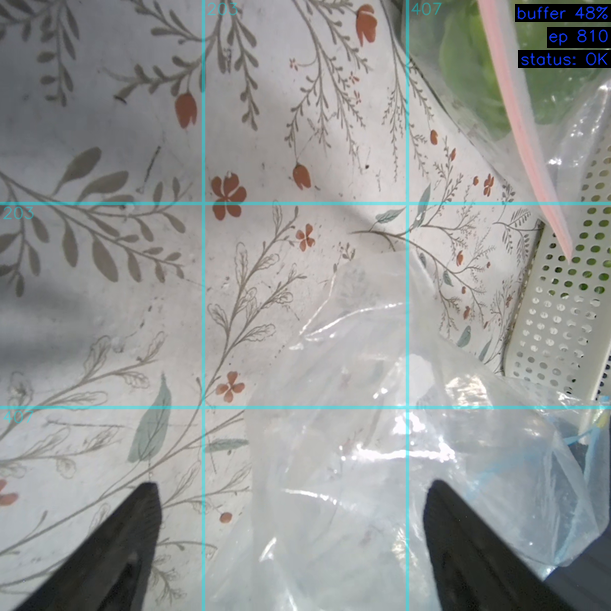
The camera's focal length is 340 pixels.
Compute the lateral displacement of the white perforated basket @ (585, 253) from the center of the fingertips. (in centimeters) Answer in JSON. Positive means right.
{"right_cm": 28}
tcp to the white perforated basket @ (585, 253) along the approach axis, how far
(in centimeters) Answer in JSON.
{"result_cm": 25}
